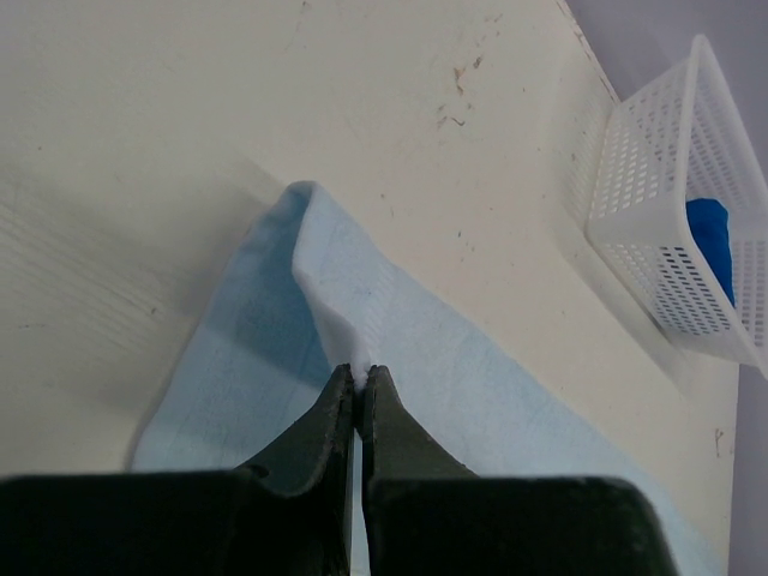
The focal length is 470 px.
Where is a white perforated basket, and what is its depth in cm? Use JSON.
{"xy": [678, 147], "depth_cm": 41.0}
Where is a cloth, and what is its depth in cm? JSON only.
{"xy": [279, 323], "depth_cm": 24.6}
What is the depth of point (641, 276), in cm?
50.0
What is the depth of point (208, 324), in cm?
22.5
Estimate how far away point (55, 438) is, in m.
0.183
